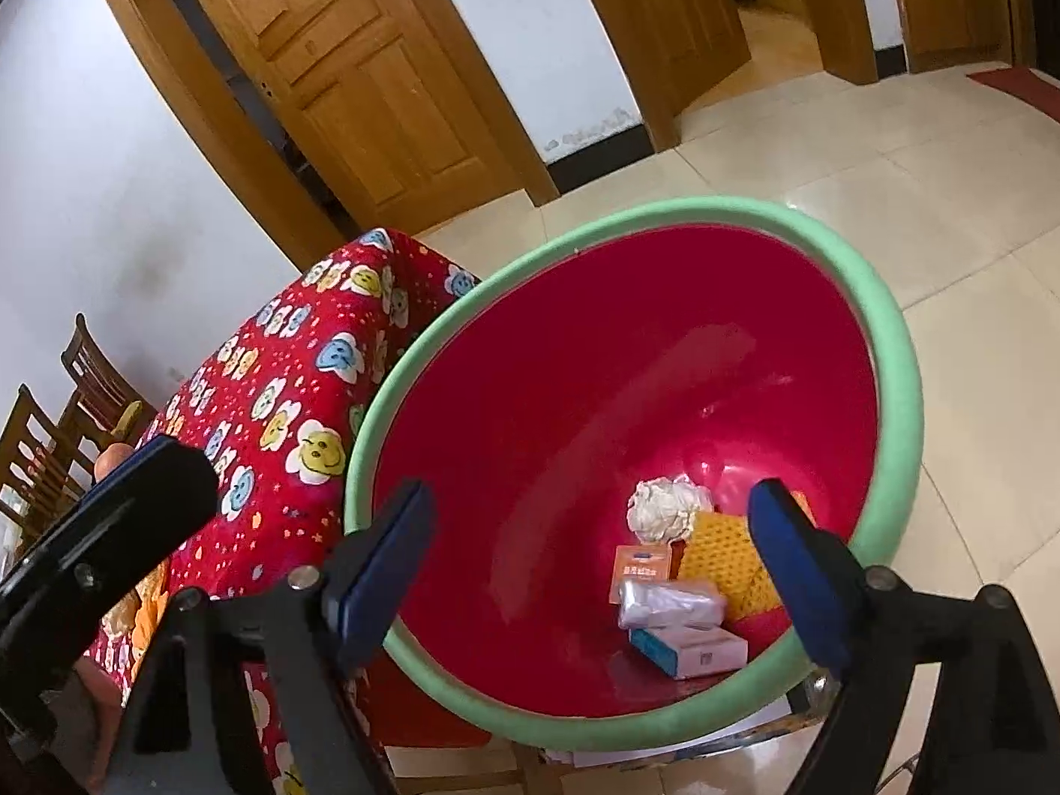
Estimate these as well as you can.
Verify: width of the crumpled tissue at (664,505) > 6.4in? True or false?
False.
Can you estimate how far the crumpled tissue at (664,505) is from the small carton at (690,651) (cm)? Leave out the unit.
12.9
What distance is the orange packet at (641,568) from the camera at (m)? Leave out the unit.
0.324
